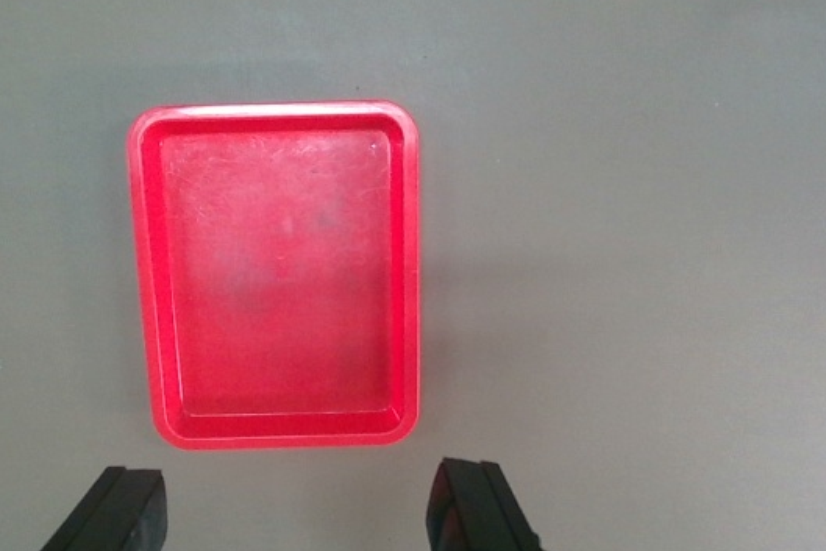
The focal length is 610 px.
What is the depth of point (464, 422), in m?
0.631
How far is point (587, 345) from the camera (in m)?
0.614
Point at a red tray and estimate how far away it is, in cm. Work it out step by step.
Pixel: (277, 211)
Edges: (272, 105), (280, 445)
Apparent size = sqrt((280 - 272)^2 + (445 - 105)^2) = 340 px
Physical size: about 32.8 cm
Depth = focal length * physical size / apparent size = 610 * 32.8 / 340 = 58.8 cm
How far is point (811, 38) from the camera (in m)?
0.552
